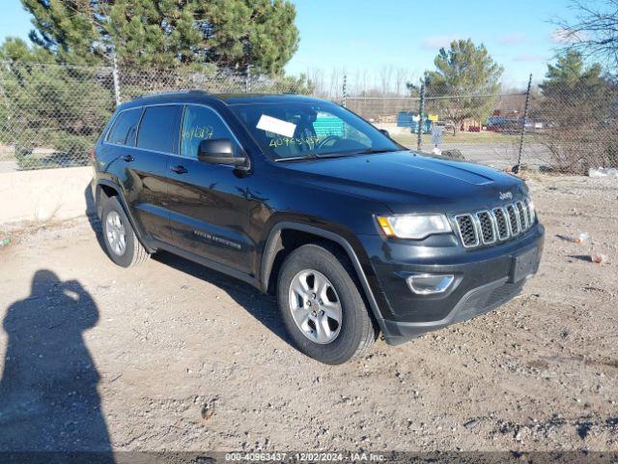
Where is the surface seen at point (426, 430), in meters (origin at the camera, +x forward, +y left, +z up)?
(2.79, -0.66, -1.12)

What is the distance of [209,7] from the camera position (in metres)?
10.9

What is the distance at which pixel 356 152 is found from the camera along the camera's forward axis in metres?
4.08

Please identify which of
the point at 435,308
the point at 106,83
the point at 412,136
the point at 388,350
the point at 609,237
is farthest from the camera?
the point at 412,136

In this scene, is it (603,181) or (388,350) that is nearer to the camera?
(388,350)

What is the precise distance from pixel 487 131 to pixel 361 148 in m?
21.7

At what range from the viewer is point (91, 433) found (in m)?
2.82

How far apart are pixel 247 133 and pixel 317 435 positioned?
88.3 inches

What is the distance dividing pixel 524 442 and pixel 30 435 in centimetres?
275

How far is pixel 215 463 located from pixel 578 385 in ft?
7.51

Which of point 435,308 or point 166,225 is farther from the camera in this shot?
point 166,225

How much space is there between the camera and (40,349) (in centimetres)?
379

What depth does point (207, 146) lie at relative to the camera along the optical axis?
142 inches

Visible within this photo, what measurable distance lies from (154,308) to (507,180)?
10.6 feet

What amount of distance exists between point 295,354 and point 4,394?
1.94 metres

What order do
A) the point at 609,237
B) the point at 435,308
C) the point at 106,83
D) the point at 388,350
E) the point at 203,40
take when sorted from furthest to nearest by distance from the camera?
the point at 203,40 > the point at 106,83 > the point at 609,237 > the point at 388,350 > the point at 435,308

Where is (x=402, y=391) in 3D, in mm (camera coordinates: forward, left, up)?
(3162, -597, -1023)

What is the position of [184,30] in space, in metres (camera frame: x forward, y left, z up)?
(10.76, 2.70, 4.39)

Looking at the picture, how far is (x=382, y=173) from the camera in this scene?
337 cm

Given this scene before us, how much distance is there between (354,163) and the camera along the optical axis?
3.63 metres

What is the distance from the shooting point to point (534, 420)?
2826 mm

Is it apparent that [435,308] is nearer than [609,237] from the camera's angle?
Yes

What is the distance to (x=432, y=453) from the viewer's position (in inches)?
103
